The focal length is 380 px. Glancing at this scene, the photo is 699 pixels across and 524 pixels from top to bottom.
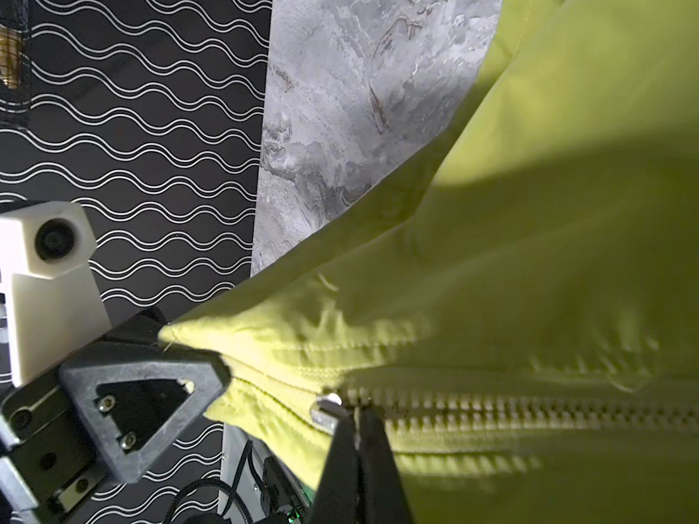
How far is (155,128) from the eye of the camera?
1.813 feet

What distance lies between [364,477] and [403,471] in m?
0.037

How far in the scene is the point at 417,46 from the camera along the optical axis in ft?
0.961

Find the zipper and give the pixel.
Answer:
[596, 414]

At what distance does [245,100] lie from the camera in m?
0.615

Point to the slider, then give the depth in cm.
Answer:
[328,405], 11.4 cm

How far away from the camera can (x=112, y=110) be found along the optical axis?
0.519 m

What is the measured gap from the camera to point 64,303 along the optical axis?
0.205 metres

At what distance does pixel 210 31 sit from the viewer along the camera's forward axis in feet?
1.851

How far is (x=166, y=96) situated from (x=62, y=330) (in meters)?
0.454

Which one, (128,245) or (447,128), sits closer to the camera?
(447,128)

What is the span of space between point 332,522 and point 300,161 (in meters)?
0.434

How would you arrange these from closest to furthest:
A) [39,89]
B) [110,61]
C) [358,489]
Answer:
[358,489], [39,89], [110,61]

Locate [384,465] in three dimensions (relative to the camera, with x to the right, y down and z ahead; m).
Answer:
(0.007, 0.038, 0.079)

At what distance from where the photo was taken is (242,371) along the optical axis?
17.0 centimetres

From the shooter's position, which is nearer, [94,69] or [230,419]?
[230,419]

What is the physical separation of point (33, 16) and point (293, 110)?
337 mm

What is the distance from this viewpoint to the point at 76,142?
0.506 m

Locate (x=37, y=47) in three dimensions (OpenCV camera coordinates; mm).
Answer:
(-394, -256, 463)
